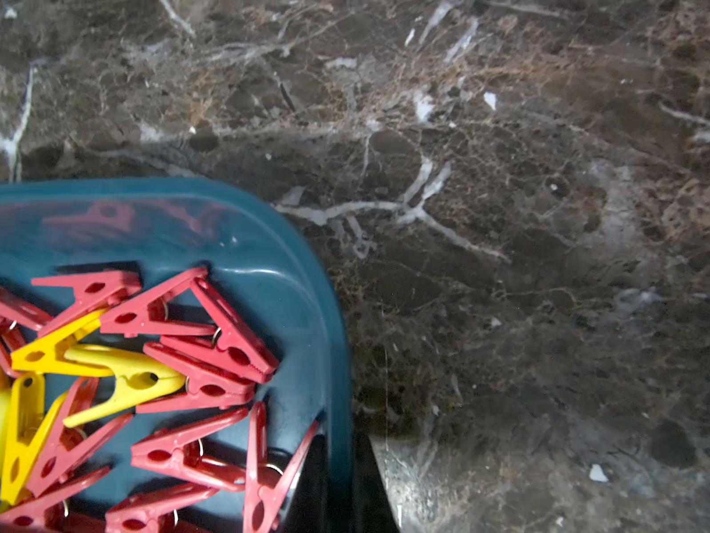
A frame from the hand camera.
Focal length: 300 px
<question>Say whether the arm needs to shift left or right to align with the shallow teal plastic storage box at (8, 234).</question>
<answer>left</answer>
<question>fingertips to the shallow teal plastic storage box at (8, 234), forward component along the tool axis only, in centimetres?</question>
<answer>6.0cm</answer>
